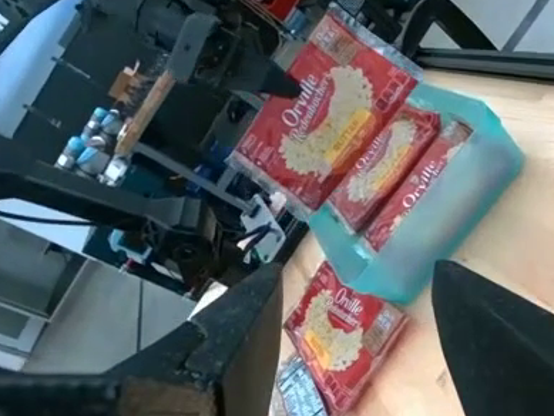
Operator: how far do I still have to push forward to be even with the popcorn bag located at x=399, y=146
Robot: 41 cm.
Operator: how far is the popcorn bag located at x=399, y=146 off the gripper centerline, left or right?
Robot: Right 9 cm.
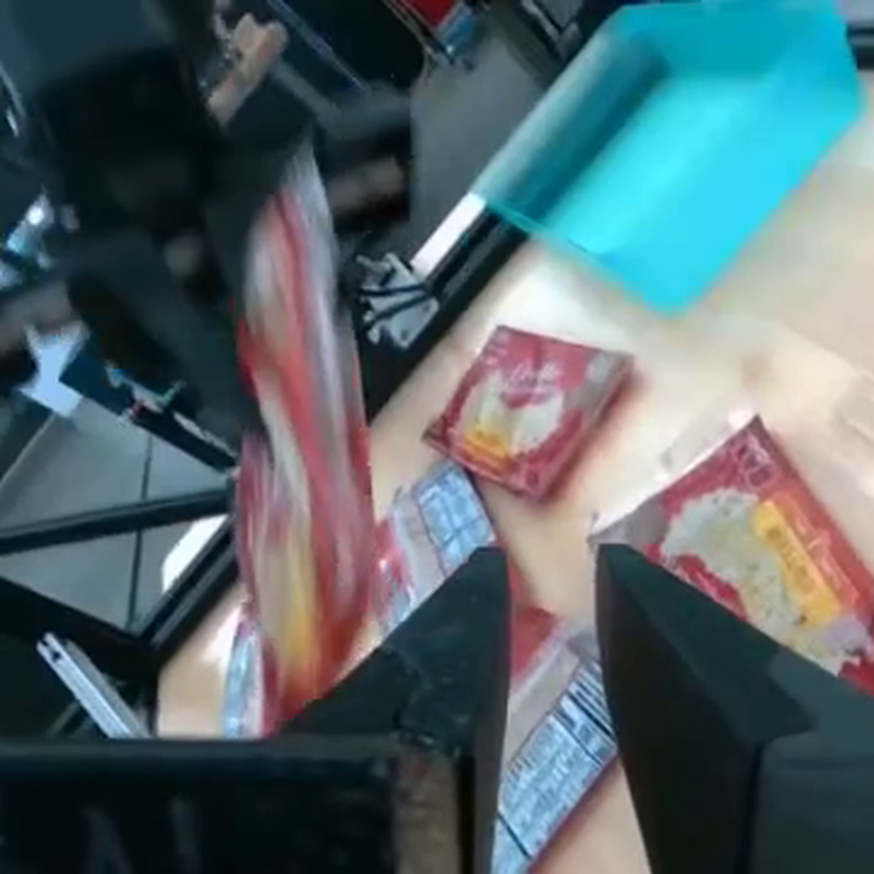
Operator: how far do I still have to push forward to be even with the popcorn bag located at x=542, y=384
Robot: 40 cm.
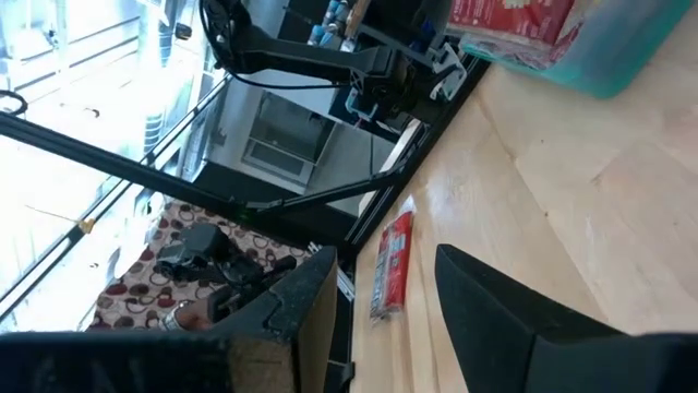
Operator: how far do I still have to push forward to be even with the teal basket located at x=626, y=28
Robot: 19 cm.
